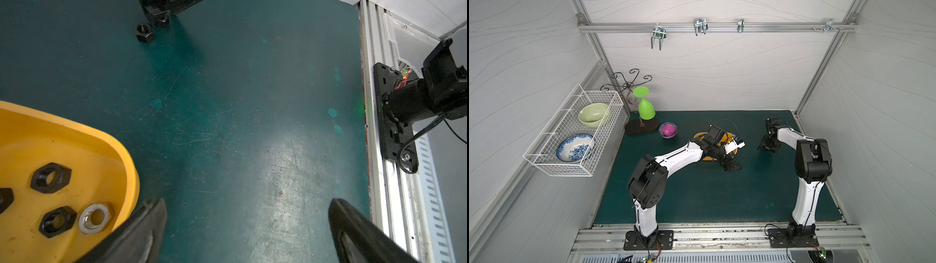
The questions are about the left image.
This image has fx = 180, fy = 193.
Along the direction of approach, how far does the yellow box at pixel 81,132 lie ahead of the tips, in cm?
About 5.9 cm, forward only.
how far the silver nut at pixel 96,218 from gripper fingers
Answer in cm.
About 17.5 cm.
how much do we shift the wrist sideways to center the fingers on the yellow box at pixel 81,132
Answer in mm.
From here, 137 mm left.
